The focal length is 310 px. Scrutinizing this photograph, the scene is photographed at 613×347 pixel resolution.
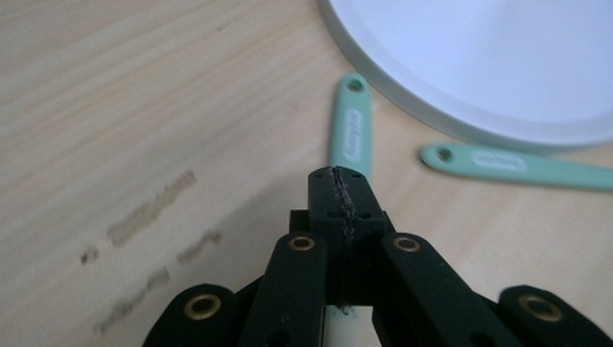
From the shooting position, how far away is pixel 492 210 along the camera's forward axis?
0.453ft

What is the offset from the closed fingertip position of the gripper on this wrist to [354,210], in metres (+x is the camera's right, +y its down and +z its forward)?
(0.003, 0.002, -0.033)

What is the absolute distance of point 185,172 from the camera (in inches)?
5.09

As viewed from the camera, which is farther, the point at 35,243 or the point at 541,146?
the point at 541,146

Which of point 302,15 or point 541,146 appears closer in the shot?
point 541,146

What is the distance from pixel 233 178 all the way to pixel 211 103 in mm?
38

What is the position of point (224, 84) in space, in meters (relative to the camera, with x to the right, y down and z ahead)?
(-0.038, -0.042, 0.146)

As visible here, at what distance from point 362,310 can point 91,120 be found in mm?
132

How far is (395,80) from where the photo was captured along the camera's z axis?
143 mm

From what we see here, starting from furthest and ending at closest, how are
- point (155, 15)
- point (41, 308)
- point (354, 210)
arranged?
point (155, 15)
point (41, 308)
point (354, 210)

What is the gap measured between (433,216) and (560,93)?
3.67 inches

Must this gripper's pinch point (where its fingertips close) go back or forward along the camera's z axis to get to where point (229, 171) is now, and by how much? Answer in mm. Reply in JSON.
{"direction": "forward", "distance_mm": 18}

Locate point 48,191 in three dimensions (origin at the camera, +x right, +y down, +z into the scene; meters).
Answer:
(-0.101, 0.007, 0.121)

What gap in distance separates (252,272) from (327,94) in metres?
0.087

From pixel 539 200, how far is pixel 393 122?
2.96 inches

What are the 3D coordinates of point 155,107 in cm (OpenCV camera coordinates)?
(-6.7, -2.9, 13.9)

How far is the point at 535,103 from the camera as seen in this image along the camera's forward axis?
14.9 cm

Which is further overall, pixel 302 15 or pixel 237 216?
pixel 302 15

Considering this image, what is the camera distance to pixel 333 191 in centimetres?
8.9

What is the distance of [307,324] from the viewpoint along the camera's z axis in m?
0.050

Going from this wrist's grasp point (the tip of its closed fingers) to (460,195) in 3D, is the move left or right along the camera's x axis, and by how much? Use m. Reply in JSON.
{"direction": "right", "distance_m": 0.059}

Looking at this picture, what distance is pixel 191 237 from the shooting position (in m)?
0.121

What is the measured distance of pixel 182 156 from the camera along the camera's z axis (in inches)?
5.18

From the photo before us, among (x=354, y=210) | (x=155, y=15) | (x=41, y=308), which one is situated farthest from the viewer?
(x=155, y=15)

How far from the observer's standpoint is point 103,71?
5.61 inches

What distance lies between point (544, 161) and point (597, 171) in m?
0.027

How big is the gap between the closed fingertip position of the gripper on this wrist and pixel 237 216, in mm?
40
